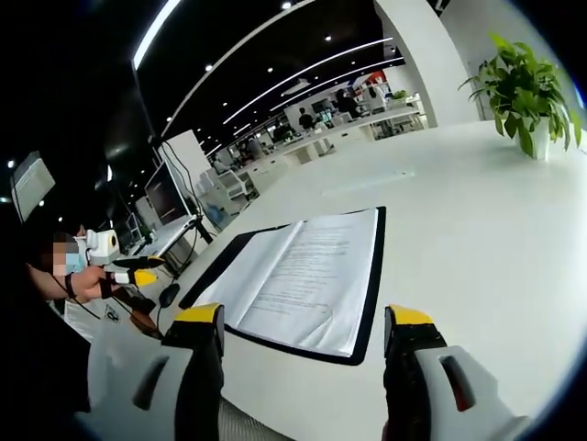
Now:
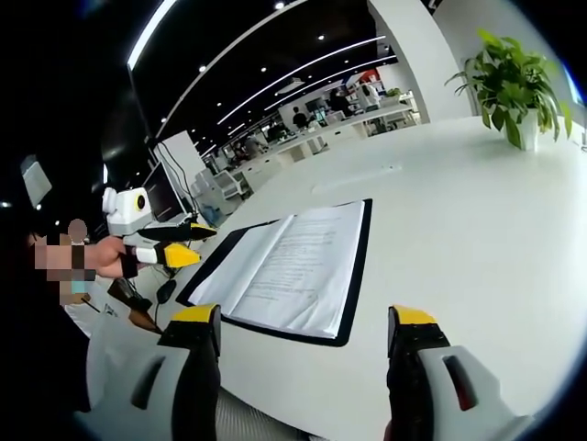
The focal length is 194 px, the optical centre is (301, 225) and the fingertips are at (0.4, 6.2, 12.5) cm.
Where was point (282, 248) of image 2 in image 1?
[292, 257]
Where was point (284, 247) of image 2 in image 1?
[294, 256]
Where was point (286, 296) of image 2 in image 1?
[298, 310]
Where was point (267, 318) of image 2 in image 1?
[278, 333]
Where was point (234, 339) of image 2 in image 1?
[241, 352]
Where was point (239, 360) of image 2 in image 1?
[247, 376]
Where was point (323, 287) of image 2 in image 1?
[337, 302]
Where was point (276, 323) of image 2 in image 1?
[288, 339]
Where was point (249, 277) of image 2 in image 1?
[257, 286]
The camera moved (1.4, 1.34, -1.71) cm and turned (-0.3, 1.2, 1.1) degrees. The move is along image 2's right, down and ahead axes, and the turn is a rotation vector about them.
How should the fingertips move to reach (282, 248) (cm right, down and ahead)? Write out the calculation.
In image 1: (292, 257)
Lens distortion: small
With the camera's turn undone = (292, 257) rotated by (0.3, -1.2, -1.1) degrees = (289, 256)
Disparity in y = 256 − 248 = 8 px, too small to triangulate
Depth ≈ 38.2 cm
Right of the camera = (x − centre x) × depth ÷ focal length = (282 − 301) × 38.2 ÷ 194 = -3.7 cm
Down from the camera = (y − centre y) × depth ÷ focal length = (248 − 225) × 38.2 ÷ 194 = 4.5 cm
Offset = (right, down, depth) − fingertips = (-3.7, 4.5, 38.2) − (0.4, 6.2, 12.5) = (-4.1, -1.7, 25.7) cm
Between the fingers? no
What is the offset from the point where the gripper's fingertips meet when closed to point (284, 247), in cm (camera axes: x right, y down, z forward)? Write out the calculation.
In image 1: (294, 256)
Lens distortion: small
With the camera's turn undone = (294, 256) rotated by (0.3, -1.2, -1.1) degrees = (291, 255)
Disparity in y = 255 − 247 = 8 px, too small to triangulate
Depth ≈ 38.2 cm
Right of the camera = (x − centre x) × depth ÷ focal length = (284 − 301) × 38.2 ÷ 194 = -3.3 cm
Down from the camera = (y − centre y) × depth ÷ focal length = (247 − 225) × 38.2 ÷ 194 = 4.3 cm
Offset = (right, down, depth) − fingertips = (-3.3, 4.3, 38.2) − (0.4, 6.2, 12.5) = (-3.7, -1.9, 25.7) cm
Between the fingers? no
